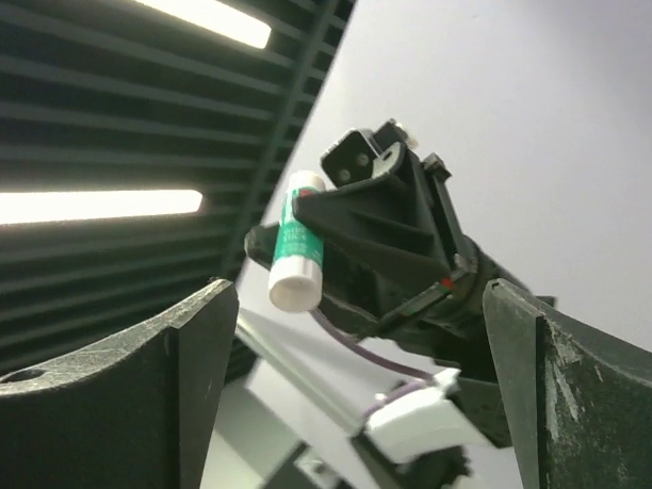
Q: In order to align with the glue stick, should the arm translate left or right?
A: Left
